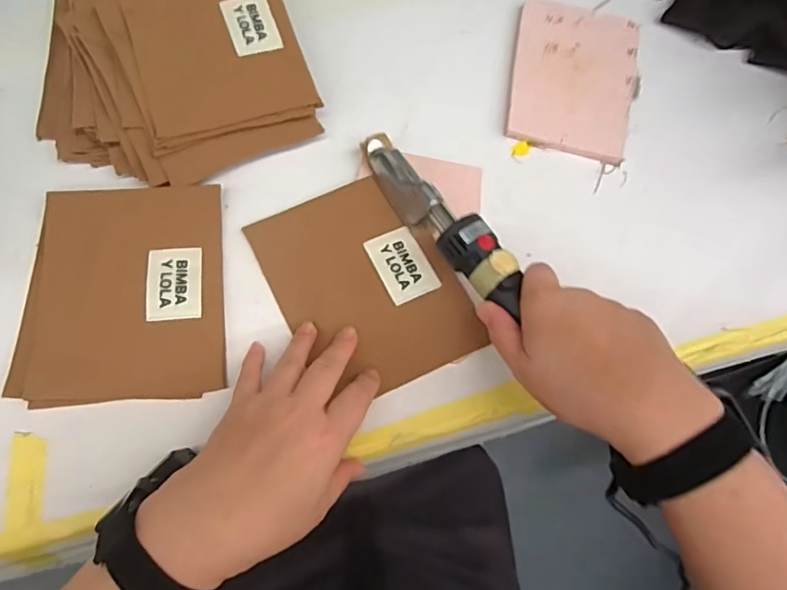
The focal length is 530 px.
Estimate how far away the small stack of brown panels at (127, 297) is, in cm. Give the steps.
Edge pixels: (4, 383), (226, 383)
Physical span ≈ 16.9 cm
Span in pixels = 226 - 4 = 222 px
Depth = focal length × physical span / span in pixels = 530 × 16.9 / 222 = 40.3 cm
